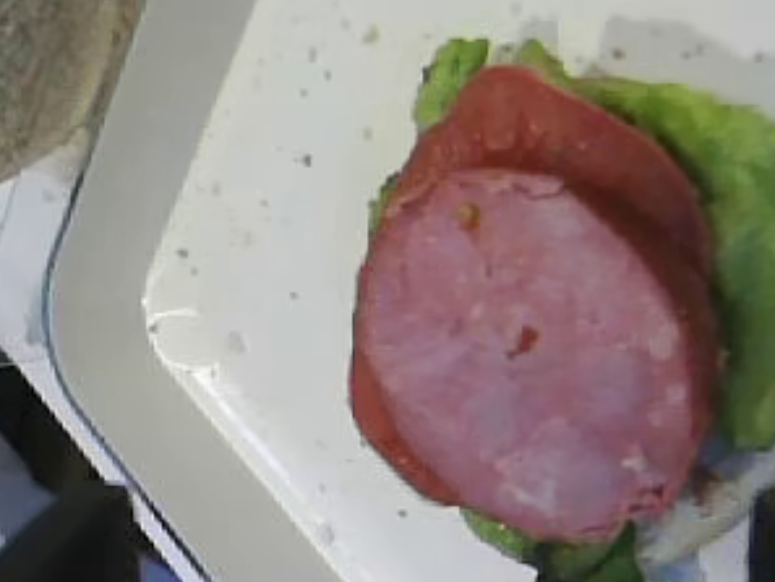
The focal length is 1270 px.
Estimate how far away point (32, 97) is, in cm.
32.5
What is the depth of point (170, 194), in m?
0.33
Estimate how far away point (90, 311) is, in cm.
33.5
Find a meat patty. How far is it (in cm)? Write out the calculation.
Location: (533, 361)
Edge pixels: (359, 285), (707, 419)
Span in pixels = √((707 - 359)² + (419 - 285)²) = 373 px
Actual span ≈ 6.4 cm
Distance from the camera = focal length × actual span / span in pixels = 1270 × 6.4 / 373 = 21.8 cm
